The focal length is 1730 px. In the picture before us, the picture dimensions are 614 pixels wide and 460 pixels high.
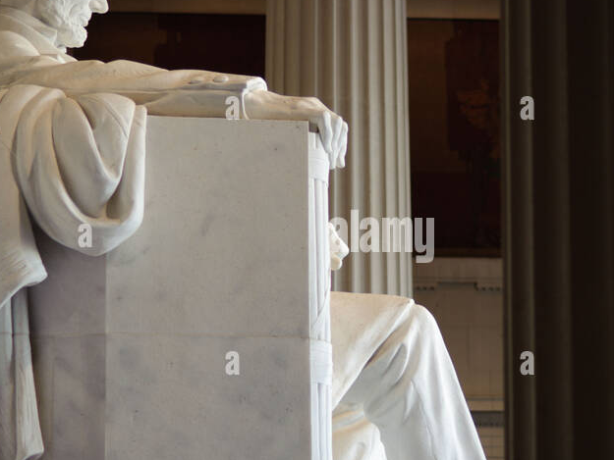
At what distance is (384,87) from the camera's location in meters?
11.2

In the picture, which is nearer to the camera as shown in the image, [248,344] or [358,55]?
[248,344]

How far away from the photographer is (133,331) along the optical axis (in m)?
5.22

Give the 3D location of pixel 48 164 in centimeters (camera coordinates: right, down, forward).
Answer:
(-77, -20, 520)

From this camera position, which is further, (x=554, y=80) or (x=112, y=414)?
(x=112, y=414)

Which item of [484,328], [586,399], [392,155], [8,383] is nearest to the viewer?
[586,399]

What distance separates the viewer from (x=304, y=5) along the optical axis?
11.3 metres

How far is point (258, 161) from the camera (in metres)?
5.40

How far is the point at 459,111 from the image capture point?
690 inches

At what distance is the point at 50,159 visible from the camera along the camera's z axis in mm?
5206

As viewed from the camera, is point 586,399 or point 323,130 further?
point 323,130

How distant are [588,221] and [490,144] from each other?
14.1m

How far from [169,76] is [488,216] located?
11.9 metres

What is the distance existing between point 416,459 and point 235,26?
11114mm

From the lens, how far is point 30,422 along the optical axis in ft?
16.8

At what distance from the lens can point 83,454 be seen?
203 inches

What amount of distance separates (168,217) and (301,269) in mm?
435

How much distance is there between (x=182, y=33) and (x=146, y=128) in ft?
38.7

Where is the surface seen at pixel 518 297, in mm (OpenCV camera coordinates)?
(443, 142, 3618)

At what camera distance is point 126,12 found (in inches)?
664

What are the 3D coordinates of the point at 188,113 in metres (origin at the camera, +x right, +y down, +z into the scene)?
(-0.37, -0.37, 5.48)

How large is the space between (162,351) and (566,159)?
2.04 m

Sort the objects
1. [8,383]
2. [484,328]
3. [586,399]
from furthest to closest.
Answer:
[484,328] > [8,383] > [586,399]
